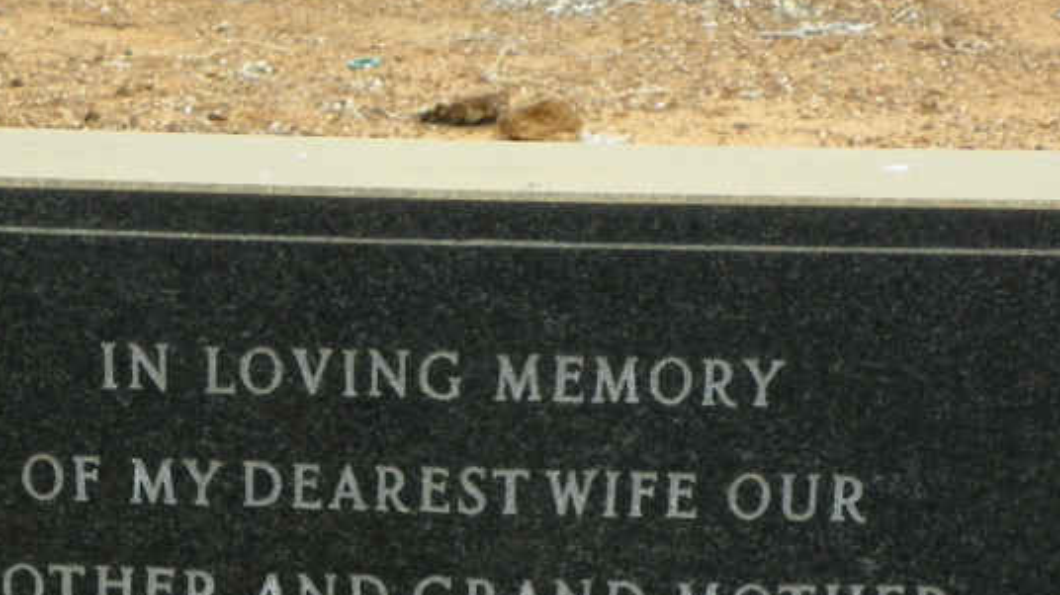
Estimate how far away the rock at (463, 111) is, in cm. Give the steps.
Edge pixels: (418, 114), (508, 106)
Actual size ≈ 11.5 cm
Size in pixels = sqrt((508 - 418)^2 + (114 - 106)^2) = 90 px
Focal length ≈ 4100 px
Distance = focal length * actual size / size in pixels = 4100 * 11.5 / 90 = 523.9 cm
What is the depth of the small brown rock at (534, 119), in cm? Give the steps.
Edge pixels: (497, 120), (582, 119)
Actual size ≈ 10.6 cm
Size in pixels = sqrt((582 - 497)^2 + (120 - 119)^2) = 85 px
Distance = focal length * actual size / size in pixels = 4100 * 10.6 / 85 = 511.3 cm
